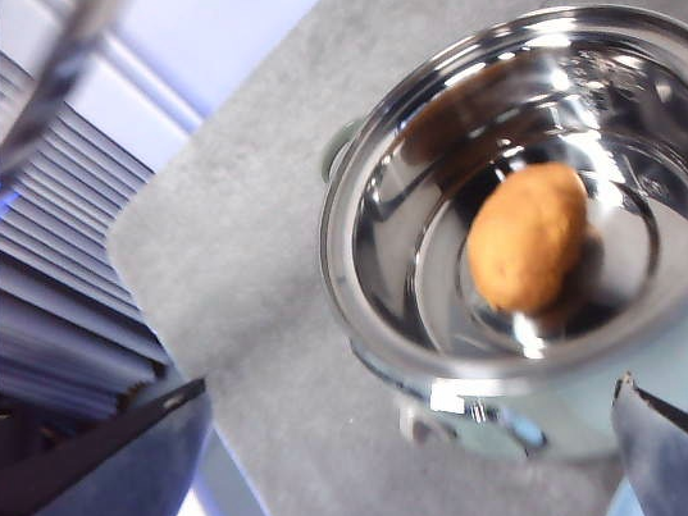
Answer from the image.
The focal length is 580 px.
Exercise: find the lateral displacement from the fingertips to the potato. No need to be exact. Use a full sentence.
The left/right displacement of the potato relative to the tool tip is 6 cm to the right.

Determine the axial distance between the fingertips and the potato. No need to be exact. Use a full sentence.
The forward distance from the fingertips along the gripper's axis to the potato is 19 cm.

